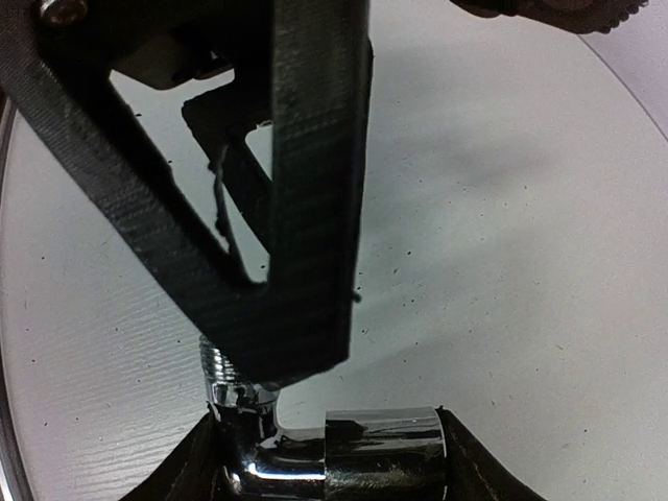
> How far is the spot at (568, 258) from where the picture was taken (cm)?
22.4
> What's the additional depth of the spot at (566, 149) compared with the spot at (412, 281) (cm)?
4.9
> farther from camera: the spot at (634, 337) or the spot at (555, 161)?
spot at (555, 161)
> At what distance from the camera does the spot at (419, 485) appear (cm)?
6.8
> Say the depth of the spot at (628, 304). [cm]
21.1
